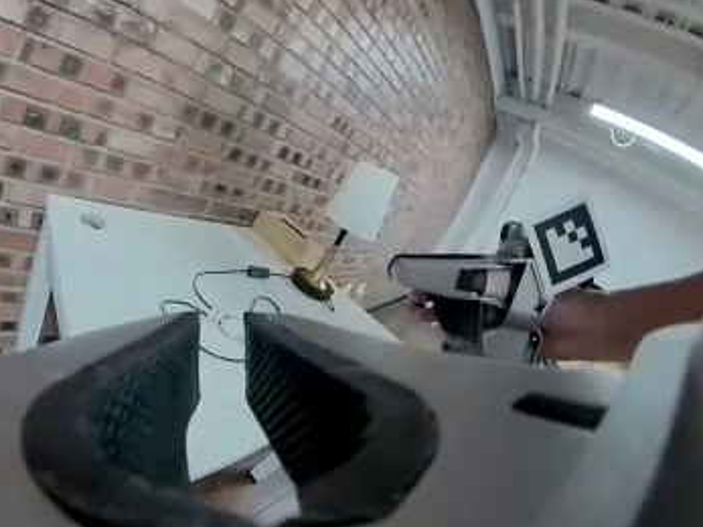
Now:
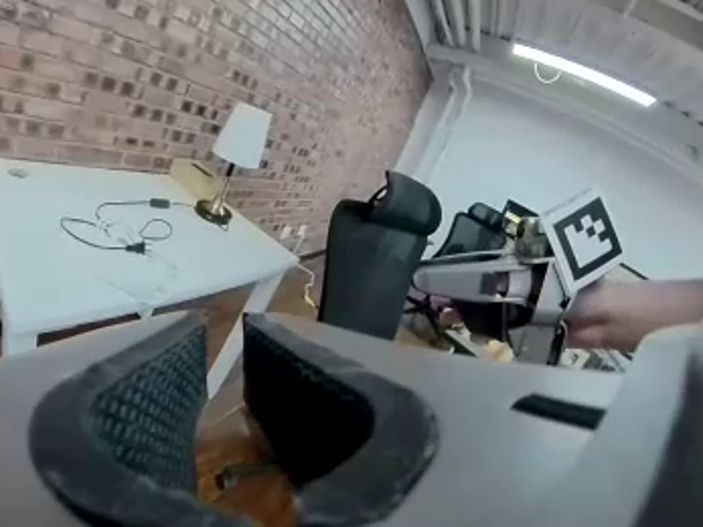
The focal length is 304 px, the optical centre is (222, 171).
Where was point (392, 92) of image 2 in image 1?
[463, 145]
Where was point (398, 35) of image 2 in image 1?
[477, 86]
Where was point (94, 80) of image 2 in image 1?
[193, 114]
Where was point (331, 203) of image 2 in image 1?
[389, 259]
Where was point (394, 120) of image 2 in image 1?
[460, 175]
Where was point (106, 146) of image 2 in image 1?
[192, 193]
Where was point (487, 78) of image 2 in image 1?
[556, 136]
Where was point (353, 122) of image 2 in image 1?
[427, 176]
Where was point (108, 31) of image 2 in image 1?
[217, 57]
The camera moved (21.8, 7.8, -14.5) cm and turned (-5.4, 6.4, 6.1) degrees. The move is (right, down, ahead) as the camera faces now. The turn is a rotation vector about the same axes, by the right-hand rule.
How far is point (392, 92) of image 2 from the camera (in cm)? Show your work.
Same point in image 1: (463, 145)
Lens distortion: too large to triangulate
Estimated depth ≈ 255.1 cm
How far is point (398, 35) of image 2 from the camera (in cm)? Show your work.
Same point in image 1: (477, 86)
Lens distortion: too large to triangulate
Estimated depth ≈ 218.3 cm
